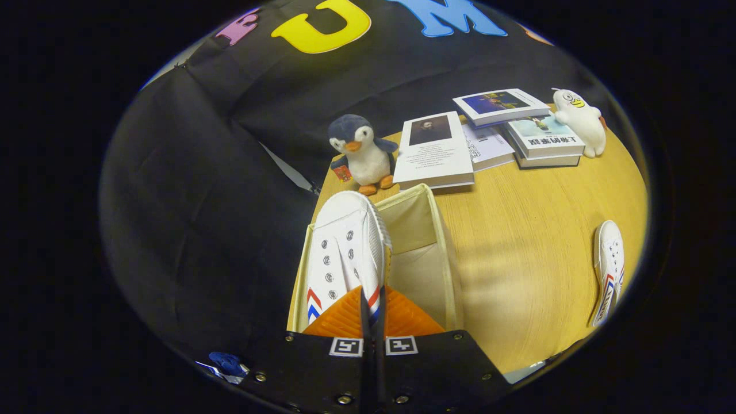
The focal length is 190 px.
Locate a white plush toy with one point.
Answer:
[582, 121]

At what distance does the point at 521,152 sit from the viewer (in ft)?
0.931

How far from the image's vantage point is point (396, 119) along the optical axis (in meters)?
0.653

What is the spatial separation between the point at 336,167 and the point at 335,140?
107 mm

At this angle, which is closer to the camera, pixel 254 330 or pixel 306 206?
pixel 254 330

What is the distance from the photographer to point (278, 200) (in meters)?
0.843

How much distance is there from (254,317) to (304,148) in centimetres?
94.0

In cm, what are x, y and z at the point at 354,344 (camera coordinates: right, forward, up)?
(-0.8, 6.5, -6.7)

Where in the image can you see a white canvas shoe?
(345, 252)

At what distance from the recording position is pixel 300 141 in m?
0.795

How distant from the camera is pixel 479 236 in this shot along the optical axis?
0.307 m

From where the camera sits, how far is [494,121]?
0.320 metres

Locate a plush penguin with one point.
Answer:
(363,154)

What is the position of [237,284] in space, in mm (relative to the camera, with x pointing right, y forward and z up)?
(-565, 581, -334)

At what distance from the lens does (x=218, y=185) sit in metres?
0.588

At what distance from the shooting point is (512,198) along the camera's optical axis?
301mm

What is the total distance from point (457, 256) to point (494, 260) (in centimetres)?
6.9

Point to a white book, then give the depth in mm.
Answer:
[436,150], 379 mm

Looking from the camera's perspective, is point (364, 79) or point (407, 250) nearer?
point (407, 250)

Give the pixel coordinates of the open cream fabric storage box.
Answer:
(445, 259)

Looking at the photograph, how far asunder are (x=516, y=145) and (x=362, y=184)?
0.408 meters

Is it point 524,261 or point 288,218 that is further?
point 288,218
